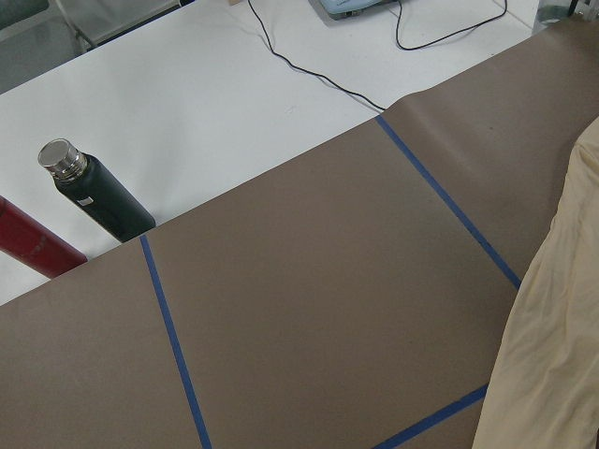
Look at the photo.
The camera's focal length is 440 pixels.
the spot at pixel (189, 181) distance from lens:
32.1 inches.
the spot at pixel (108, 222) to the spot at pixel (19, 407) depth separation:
4.9 inches.
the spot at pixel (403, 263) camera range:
21.6 inches.
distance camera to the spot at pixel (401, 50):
34.8 inches.
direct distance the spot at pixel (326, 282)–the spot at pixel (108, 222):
14.2 inches.
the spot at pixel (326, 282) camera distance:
21.8 inches.
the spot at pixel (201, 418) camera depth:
19.8 inches.
